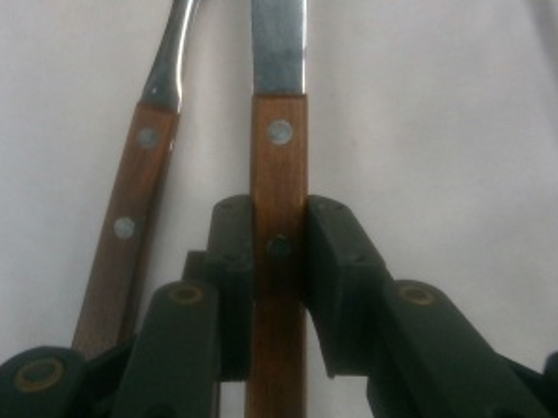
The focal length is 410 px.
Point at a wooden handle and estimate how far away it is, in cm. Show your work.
Pixel: (110, 307)
Opposite edges: (103, 228), (151, 239)
Size in pixels = √((151 - 103)² + (239 - 228)²) = 49 px
Real size ≈ 1.5 cm
Depth = focal length × real size / size in pixels = 410 × 1.5 / 49 = 12.6 cm
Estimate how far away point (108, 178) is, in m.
0.13
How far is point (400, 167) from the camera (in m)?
0.13
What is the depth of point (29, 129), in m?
0.13
